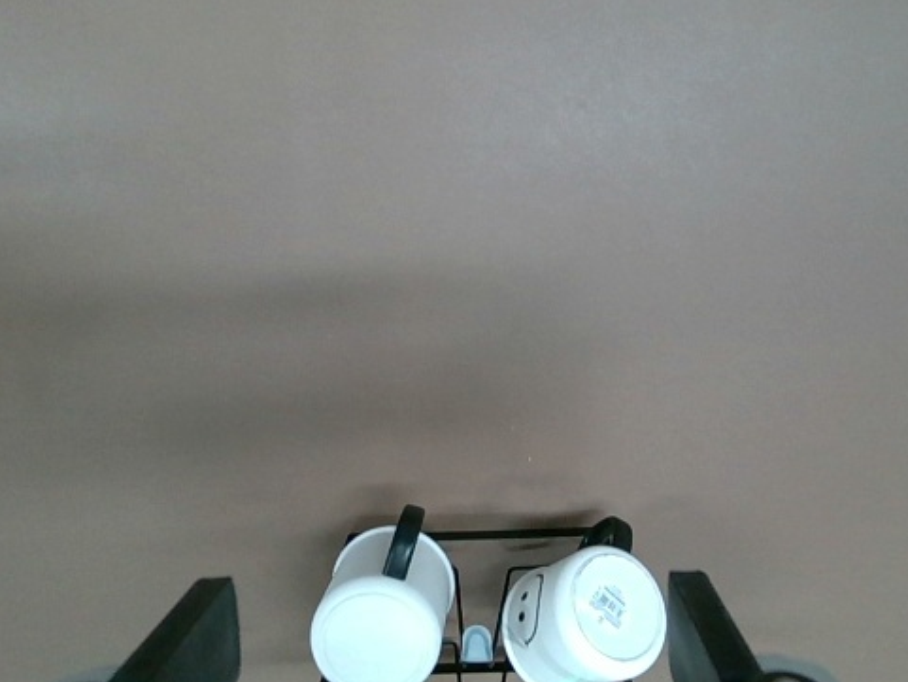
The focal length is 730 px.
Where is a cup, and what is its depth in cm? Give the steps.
Position in the image: (387, 601)
Opposite edges: (330, 580), (442, 625)
Span in the image = √((442 − 330)² + (625 − 580)²) = 121 px
Real span ≈ 8.2 cm
Depth = focal length × real span ÷ span in the image = 730 × 8.2 ÷ 121 = 49.5 cm
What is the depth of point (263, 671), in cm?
65.2
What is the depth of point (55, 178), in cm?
56.5
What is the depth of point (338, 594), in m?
0.48
